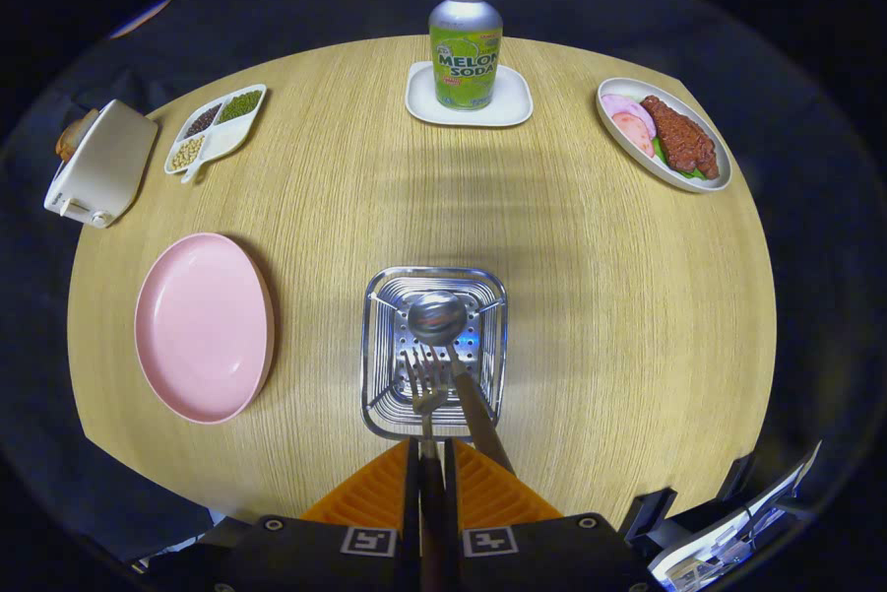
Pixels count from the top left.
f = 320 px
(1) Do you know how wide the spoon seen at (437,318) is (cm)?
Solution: It measures about 5.0 cm.
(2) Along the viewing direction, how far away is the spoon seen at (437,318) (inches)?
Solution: 10.1 in.
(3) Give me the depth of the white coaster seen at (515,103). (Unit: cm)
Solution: Roughly 27.1 cm.
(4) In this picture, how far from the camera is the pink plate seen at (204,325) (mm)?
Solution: Roughly 273 mm.
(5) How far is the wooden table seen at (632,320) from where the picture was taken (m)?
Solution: Estimated at 0.254 m.
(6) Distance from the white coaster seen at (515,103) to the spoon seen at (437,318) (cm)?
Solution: Estimated: 27.9 cm.
